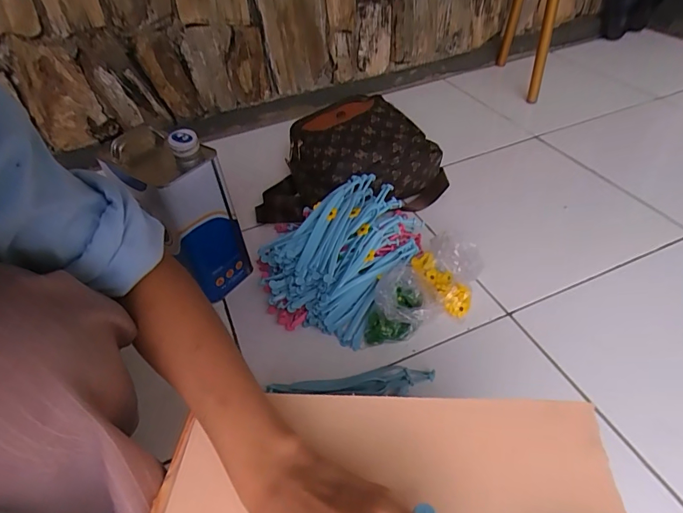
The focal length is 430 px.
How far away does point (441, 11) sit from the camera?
42.36 inches

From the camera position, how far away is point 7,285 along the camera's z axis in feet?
0.70

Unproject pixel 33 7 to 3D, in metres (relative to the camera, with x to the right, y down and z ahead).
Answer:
(-0.577, -0.465, 0.799)

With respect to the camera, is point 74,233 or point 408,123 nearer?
point 74,233

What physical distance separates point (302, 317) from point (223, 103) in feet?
2.09

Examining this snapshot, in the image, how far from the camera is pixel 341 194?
68.9 cm

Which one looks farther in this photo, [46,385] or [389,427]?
[389,427]

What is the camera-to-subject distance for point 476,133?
1216 millimetres

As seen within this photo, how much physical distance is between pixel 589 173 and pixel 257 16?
81.1 cm

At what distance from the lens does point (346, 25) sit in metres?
1.04

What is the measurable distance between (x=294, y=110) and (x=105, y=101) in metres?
0.43

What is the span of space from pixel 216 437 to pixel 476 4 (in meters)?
1.30

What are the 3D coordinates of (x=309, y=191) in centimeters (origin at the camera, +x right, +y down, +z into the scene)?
(-5.9, -12.2, 80.5)

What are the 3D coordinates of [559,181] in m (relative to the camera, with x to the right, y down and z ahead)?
(0.499, -0.171, 0.977)

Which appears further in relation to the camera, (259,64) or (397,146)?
(259,64)

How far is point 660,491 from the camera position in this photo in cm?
47.4

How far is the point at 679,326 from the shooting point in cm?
73.9

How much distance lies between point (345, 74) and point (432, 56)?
0.796 ft

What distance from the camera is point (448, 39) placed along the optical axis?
3.734 ft

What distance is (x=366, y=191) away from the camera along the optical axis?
2.320 feet

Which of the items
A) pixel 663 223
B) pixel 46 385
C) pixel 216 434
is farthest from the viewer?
pixel 663 223

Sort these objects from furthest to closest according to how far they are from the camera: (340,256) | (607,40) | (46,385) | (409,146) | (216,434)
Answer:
(607,40) → (409,146) → (340,256) → (216,434) → (46,385)

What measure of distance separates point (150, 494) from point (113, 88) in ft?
3.01
